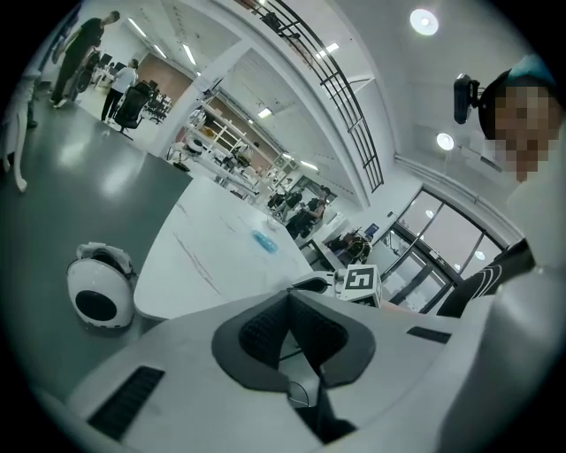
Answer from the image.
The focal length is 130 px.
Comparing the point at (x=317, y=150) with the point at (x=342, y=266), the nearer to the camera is the point at (x=342, y=266).
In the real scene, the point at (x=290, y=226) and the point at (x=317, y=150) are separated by 9.5 feet, point to point.
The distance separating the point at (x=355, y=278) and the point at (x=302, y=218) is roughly 7.7 feet.
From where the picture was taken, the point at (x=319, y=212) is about 8.4 feet away.
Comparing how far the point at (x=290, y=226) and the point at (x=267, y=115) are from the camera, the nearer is the point at (x=290, y=226).
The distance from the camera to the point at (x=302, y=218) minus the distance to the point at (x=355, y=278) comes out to 7.6 feet.
